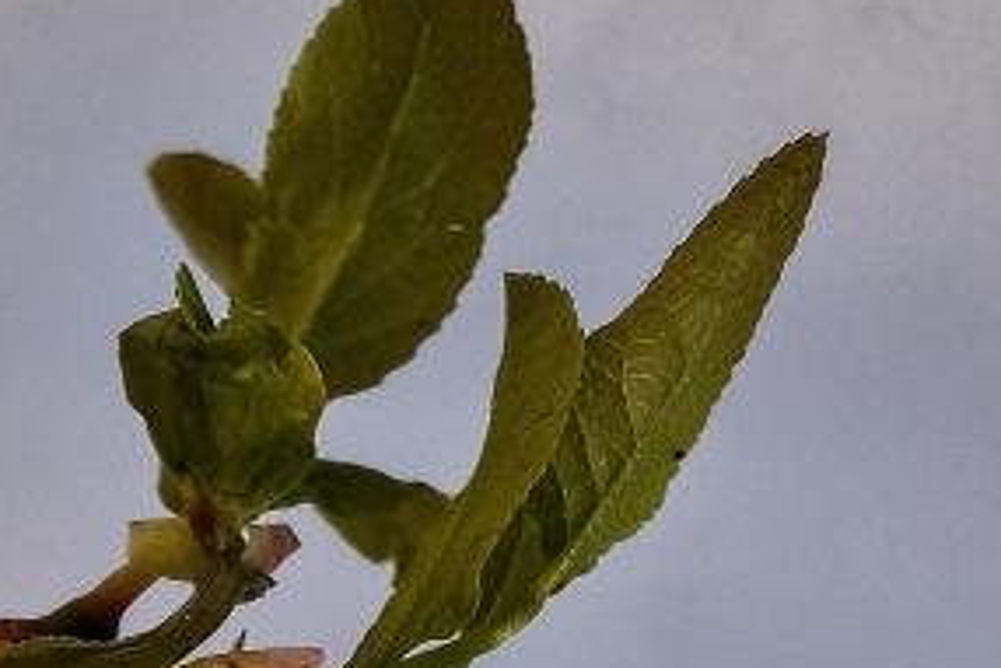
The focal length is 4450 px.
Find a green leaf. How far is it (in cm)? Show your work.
Pixel: (652, 389)
Edges: (484, 645), (813, 138)
Span in the image = sqrt((813 - 484)^2 + (645 - 138)^2) = 604 px
Physical span: about 1.9 cm
Depth = focal length * physical span / span in the image = 4450 * 1.9 / 604 = 14.0 cm
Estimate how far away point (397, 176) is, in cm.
14.6
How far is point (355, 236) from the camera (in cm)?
14.6
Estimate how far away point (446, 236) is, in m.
0.147
